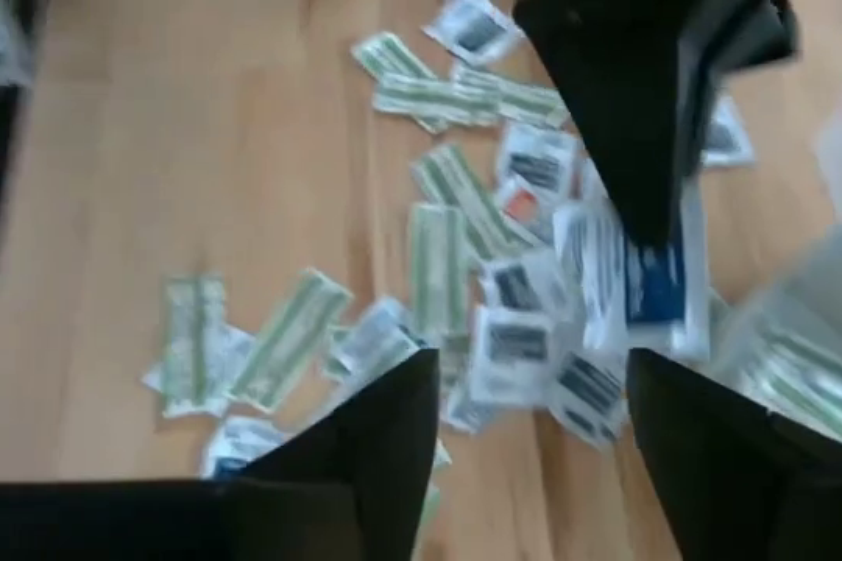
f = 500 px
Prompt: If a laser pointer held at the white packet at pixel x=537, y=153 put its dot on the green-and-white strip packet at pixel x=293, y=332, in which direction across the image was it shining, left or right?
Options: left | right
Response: left

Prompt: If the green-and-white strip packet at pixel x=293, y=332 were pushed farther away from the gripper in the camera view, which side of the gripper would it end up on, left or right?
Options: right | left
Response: left

